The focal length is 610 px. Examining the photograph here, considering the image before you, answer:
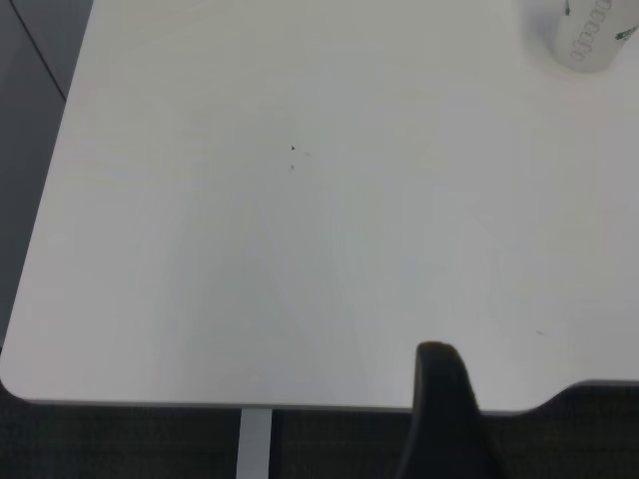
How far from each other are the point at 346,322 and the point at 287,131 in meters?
0.192

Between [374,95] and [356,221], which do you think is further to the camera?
[374,95]

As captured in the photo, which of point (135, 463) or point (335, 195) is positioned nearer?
point (335, 195)

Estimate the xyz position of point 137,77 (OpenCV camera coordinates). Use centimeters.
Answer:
(-18.1, -16.2, 58.9)

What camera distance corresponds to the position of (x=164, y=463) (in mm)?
1296

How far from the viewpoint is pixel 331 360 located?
1.541 feet

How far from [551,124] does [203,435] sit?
1.028m

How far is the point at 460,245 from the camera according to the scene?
1.681ft

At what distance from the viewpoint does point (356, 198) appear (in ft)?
1.747

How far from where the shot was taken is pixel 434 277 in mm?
500

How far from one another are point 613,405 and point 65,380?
121.9cm

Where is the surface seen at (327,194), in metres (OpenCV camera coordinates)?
(0.001, -0.046, 0.534)

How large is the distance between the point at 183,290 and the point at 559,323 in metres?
0.300

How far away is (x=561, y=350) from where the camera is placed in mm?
474

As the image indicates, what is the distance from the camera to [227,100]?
578 millimetres

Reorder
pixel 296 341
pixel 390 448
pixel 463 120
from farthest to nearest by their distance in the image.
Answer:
pixel 390 448, pixel 463 120, pixel 296 341

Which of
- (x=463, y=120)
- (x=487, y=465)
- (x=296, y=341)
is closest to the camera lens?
(x=487, y=465)

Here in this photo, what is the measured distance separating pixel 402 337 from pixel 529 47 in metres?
0.328

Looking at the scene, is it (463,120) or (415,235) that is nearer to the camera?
(415,235)

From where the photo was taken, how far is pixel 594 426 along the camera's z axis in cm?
131.7

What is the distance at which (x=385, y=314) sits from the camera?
486 millimetres

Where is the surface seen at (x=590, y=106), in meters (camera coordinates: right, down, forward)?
(0.246, -0.131, 0.576)

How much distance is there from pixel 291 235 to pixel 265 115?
12.8 cm
